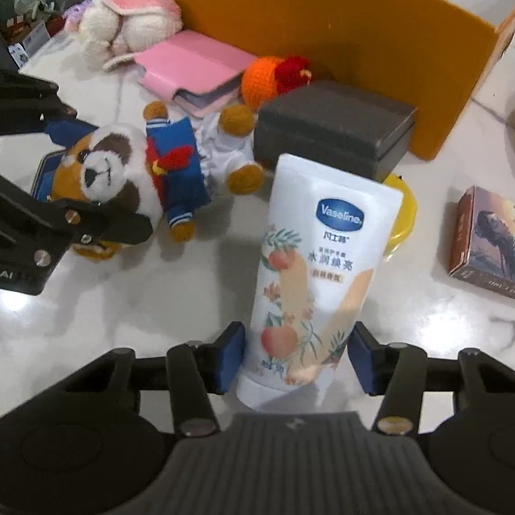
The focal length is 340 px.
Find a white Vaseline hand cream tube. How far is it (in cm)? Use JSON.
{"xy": [331, 220], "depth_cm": 10.5}
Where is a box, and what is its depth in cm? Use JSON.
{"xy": [508, 250], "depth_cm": 17.3}
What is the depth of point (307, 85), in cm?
19.0
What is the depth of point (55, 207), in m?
0.108
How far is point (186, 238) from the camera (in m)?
0.169
